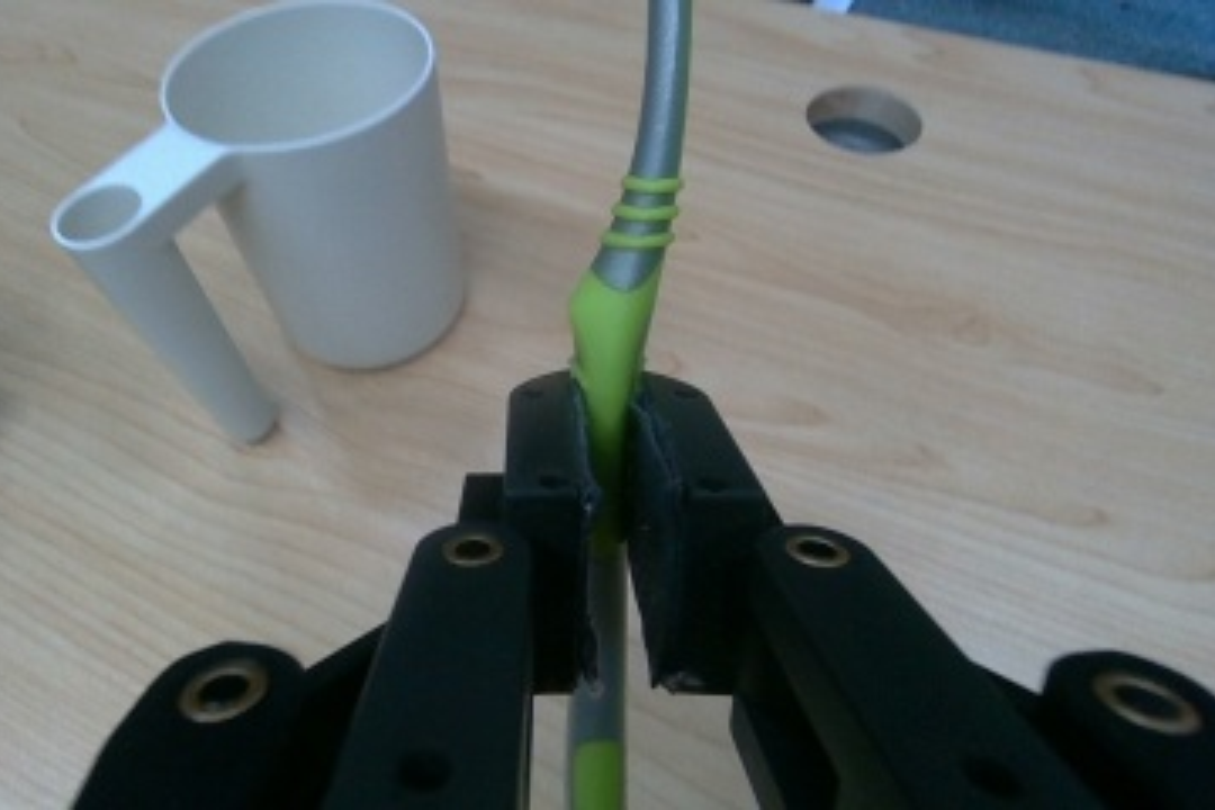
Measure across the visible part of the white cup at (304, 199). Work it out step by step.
Real span ~ 10.4 cm
Edge pixels: (150, 340), (437, 79)
Apparent span = sqrt((437 - 150)**2 + (340 - 79)**2) = 388 px
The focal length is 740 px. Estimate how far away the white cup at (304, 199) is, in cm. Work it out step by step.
Depth = focal length * real span / apparent span = 740 * 10.4 / 388 = 19.8 cm
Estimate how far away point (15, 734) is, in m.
0.200
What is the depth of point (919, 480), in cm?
22.9
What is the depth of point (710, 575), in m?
0.077
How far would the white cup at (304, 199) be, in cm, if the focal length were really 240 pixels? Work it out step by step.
Depth = focal length * real span / apparent span = 240 * 10.4 / 388 = 6.4 cm
